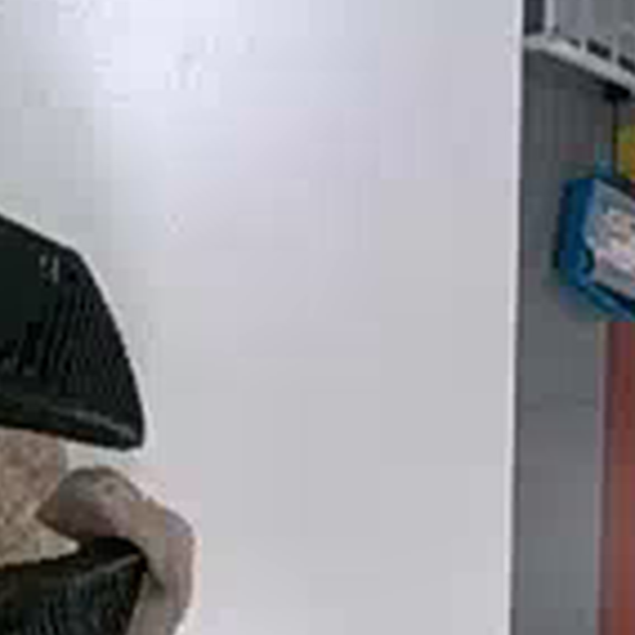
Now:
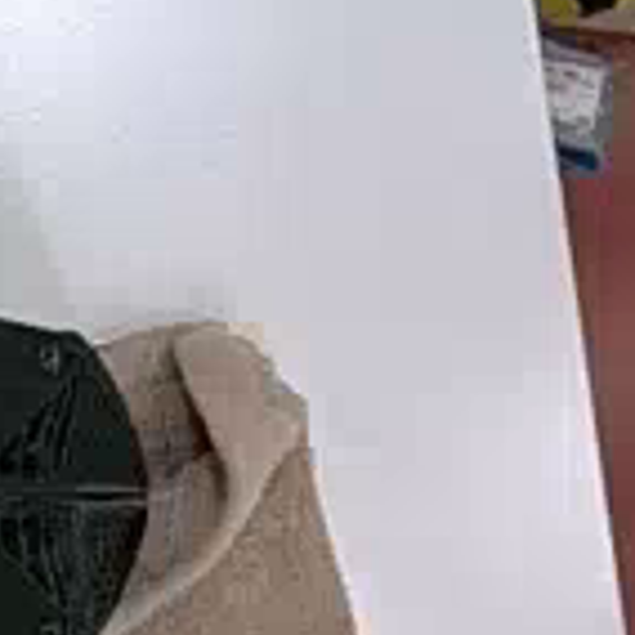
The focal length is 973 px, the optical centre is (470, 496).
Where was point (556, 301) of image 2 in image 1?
[487, 435]
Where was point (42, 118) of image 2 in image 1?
out of view
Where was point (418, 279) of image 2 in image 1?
[330, 387]
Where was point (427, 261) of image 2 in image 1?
[344, 372]
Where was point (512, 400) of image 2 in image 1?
[416, 522]
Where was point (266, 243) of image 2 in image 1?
[165, 324]
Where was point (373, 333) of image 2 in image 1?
[267, 429]
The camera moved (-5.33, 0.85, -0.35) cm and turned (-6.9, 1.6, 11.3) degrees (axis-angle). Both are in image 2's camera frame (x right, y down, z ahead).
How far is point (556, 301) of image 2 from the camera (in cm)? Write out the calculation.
Same point in image 1: (487, 435)
Lens distortion: small
Without the rotation = (487, 435) rotated by (6.9, -1.6, -11.3) degrees = (436, 317)
Parallax in x = 436 - 556 = -120 px
Pixels from centre = 436 - 470 = -34 px
Depth = (focal length × move right - pixels from centre × move ahead) / parallax = (973 × (-5.33) - (-34) × (-0.35)) / (-120) = (-5186.09 - 11.9) / (-120) = -5197.99 / (-120) = 43.3 cm
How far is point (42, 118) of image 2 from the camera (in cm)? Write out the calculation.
Same point in image 1: out of view, so can't triangulate
Depth ≈ 23.6 cm
